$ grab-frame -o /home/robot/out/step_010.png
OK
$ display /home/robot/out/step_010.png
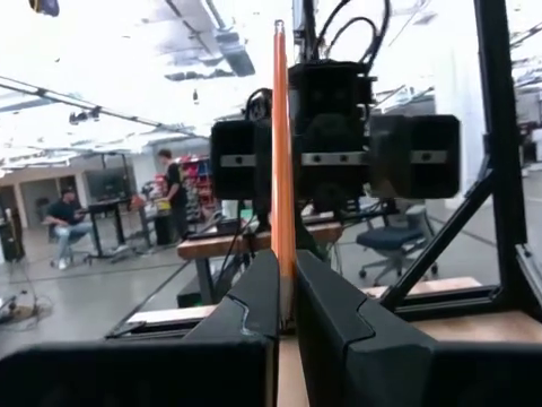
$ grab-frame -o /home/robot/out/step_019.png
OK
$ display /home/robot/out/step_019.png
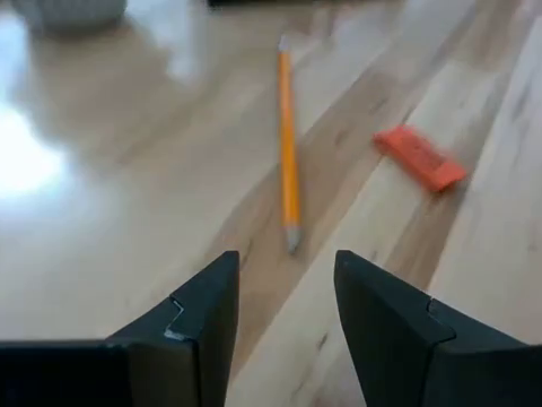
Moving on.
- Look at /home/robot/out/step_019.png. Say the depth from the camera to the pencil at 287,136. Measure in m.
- Around 0.21 m.
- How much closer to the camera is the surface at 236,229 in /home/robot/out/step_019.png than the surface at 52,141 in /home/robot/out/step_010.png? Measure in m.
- 4.70 m.
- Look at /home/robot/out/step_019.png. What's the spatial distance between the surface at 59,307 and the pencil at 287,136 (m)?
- Around 0.14 m.
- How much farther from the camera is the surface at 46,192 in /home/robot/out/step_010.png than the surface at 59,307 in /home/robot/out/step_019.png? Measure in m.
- 4.73 m.
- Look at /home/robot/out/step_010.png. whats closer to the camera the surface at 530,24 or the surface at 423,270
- The surface at 423,270.
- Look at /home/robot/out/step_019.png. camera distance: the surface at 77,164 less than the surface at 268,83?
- Yes.
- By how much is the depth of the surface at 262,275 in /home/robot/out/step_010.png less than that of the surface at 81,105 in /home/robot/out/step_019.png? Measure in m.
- 0.14 m.
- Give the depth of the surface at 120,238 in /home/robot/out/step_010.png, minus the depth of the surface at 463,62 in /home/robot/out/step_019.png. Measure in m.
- 4.75 m.
